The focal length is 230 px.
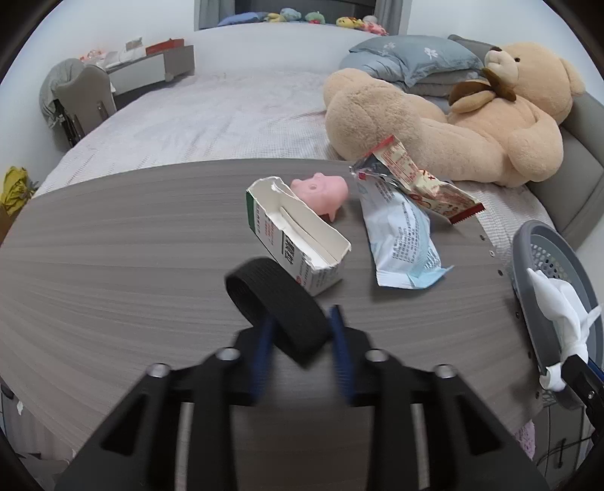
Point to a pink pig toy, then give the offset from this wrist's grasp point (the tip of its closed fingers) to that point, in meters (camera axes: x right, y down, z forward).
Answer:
(325, 191), offset (0.018, -0.082, 0.042)

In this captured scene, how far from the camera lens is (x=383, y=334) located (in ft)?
0.44

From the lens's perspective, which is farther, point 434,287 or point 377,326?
point 434,287

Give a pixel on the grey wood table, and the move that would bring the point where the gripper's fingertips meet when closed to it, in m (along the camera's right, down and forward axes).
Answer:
[113,264], offset (-0.159, -0.025, 0.017)

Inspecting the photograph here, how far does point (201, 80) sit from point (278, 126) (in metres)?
1.00

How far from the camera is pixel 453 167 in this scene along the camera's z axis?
15.84 inches

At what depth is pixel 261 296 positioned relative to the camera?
10.7 cm

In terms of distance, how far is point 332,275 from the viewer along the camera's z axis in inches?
5.27

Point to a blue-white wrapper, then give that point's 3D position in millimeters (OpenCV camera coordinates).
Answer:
(400,242), at (63, -7, 139)

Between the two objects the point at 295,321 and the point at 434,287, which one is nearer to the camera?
the point at 295,321

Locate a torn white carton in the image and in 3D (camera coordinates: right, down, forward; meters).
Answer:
[302, 242], at (0.000, -0.006, 0.129)

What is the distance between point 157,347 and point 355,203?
0.20m

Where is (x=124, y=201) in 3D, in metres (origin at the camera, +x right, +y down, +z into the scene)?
(-0.197, -0.058, 0.196)

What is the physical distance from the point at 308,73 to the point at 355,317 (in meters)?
1.61

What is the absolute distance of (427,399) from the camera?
0.06 meters

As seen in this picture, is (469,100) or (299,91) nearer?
(469,100)

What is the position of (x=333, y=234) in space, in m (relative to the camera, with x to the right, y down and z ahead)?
(0.018, -0.011, 0.131)

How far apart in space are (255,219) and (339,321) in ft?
0.30

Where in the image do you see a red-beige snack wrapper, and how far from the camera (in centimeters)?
[412,178], 15.5 centimeters

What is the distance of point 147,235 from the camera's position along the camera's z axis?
169 mm

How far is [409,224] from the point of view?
0.15 meters

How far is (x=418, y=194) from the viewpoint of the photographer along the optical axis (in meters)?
0.16

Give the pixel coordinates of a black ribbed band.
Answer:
(272, 291)
